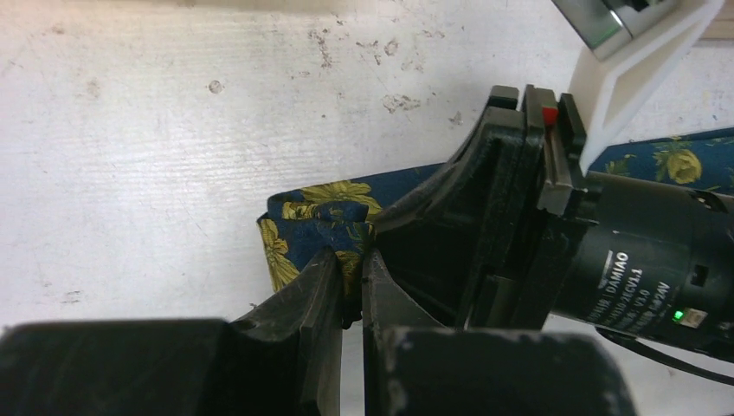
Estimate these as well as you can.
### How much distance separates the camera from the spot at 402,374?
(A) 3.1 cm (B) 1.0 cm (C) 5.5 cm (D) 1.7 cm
A

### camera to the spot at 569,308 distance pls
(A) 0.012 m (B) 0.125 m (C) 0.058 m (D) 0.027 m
B

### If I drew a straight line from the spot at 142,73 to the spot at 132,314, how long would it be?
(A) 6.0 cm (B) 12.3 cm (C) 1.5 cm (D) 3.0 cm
B

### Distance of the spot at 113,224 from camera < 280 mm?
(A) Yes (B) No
A

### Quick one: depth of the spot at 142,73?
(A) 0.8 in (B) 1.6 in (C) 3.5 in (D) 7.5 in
D

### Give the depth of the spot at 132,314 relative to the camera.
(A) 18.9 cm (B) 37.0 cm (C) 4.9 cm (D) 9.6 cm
A

